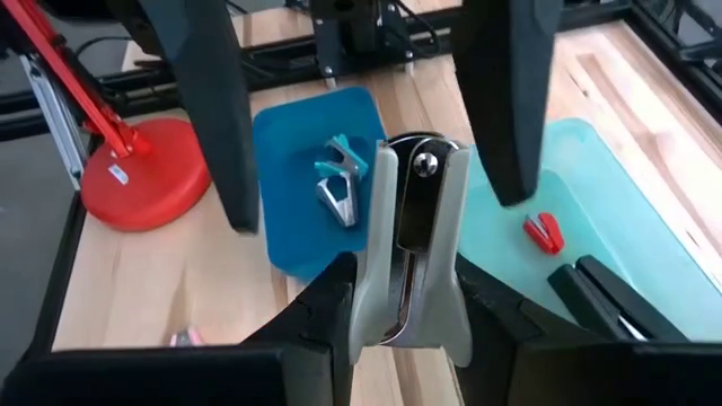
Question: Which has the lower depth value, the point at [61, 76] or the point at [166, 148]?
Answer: I'd say the point at [61, 76].

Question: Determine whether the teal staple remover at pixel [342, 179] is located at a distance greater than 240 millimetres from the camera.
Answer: yes

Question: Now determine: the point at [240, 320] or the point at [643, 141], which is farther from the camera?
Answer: I think the point at [643, 141].

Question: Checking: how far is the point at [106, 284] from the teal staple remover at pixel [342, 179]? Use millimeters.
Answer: They're about 270 millimetres apart.

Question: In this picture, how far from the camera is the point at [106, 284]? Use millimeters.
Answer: Around 378 millimetres.

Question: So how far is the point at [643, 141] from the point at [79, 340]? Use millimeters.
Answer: Somewhere around 625 millimetres.

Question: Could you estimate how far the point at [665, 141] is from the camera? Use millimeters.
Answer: Depth: 402 millimetres.

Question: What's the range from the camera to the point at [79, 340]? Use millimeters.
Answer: 351 millimetres from the camera.

